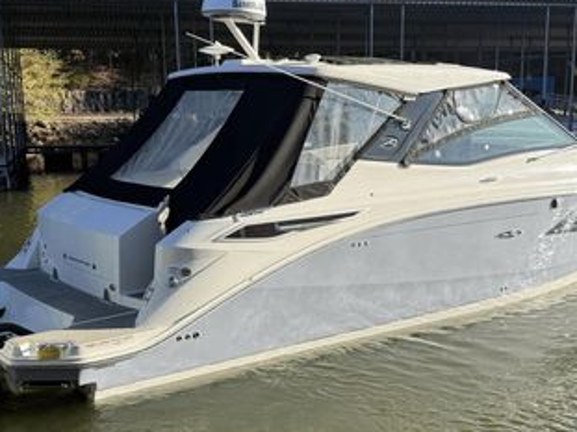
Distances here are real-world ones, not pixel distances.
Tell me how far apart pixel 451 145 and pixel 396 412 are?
8.05 ft

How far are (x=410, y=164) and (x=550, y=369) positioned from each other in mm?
1895

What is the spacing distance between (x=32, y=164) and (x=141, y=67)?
11.1 meters

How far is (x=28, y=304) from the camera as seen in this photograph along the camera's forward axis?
571 cm

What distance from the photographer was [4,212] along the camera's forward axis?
45.8 feet

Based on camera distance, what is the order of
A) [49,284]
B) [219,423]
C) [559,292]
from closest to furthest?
[219,423], [49,284], [559,292]

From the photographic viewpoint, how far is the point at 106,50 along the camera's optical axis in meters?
26.7

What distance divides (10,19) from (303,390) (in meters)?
18.2

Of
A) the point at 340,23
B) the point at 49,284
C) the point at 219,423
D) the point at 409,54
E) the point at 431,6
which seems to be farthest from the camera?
the point at 409,54

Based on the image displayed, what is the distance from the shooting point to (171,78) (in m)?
6.99

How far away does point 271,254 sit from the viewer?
555 centimetres

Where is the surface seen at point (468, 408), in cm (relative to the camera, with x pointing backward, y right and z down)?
(-535, 120, 129)

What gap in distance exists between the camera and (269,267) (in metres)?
5.55

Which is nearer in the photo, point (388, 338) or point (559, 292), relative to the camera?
point (388, 338)

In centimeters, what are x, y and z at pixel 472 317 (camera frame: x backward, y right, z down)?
(-700, 160, 89)

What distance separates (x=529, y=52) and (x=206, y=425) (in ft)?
90.7

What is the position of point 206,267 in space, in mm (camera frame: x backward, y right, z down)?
(-5257, -536, 342)

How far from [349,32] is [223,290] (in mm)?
19241

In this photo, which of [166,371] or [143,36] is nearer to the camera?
[166,371]

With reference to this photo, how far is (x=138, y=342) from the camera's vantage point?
5.07 metres

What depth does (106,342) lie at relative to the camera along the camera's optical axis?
4.98 m

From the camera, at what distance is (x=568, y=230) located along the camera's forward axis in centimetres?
757

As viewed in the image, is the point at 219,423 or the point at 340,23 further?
the point at 340,23
